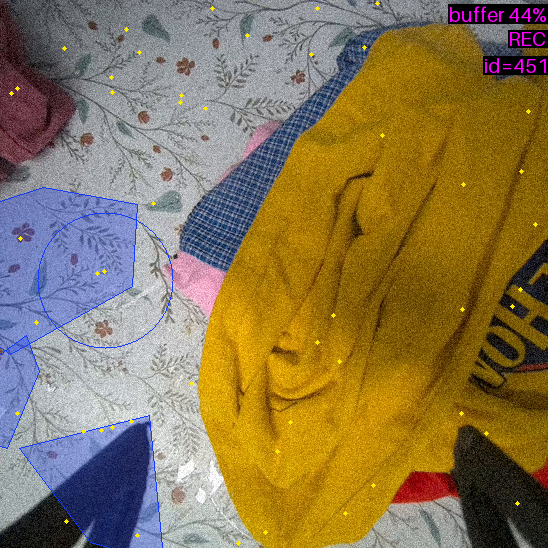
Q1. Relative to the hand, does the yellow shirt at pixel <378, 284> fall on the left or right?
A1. To bring the tool in line with the yellow shirt at pixel <378, 284>, nudge it right.

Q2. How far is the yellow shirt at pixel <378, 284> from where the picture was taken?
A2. The distance between the lens and the yellow shirt at pixel <378, 284> is 18.2 centimeters.

